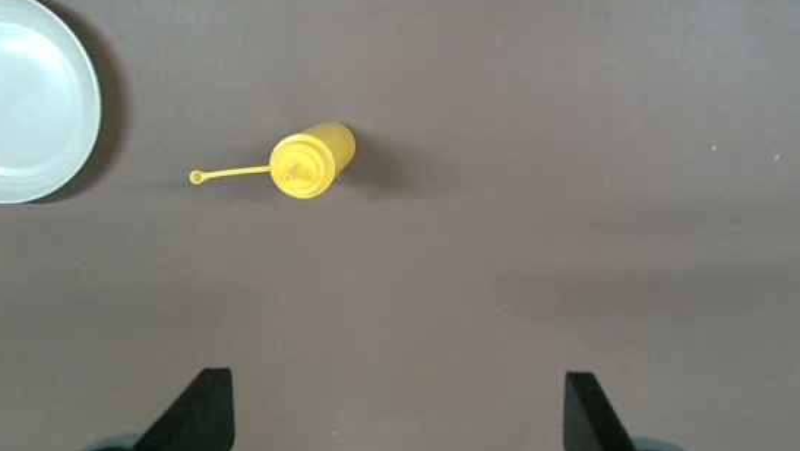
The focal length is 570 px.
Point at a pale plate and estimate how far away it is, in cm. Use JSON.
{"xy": [35, 106], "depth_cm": 53.4}
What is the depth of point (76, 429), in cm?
59.8
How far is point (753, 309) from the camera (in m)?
0.587
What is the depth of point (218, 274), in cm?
57.3
